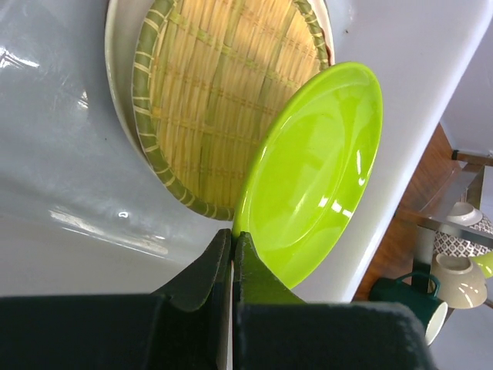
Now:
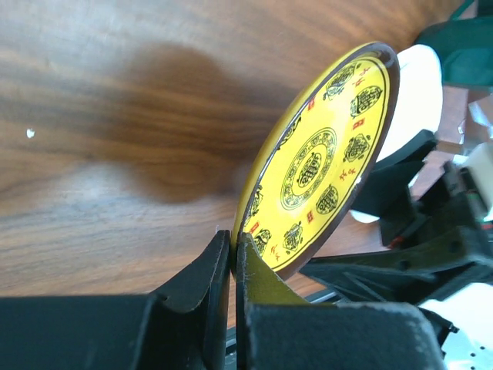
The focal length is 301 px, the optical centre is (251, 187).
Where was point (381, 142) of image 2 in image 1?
out of view
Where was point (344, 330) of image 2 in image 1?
on the gripper
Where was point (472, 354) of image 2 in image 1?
out of view
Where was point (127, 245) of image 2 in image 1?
out of view
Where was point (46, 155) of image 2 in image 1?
out of view
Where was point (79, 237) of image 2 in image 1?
out of view
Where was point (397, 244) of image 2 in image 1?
out of view
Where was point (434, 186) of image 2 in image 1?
out of view
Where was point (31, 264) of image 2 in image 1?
out of view
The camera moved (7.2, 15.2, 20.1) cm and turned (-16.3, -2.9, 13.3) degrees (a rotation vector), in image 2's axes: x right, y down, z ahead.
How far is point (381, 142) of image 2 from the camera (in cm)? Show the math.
Same point in image 1: out of view, so can't triangulate
Depth ~ 20.3 cm
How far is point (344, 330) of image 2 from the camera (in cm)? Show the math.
Same point in image 1: it moves with the camera, so can't triangulate
Depth ~ 3.1 cm
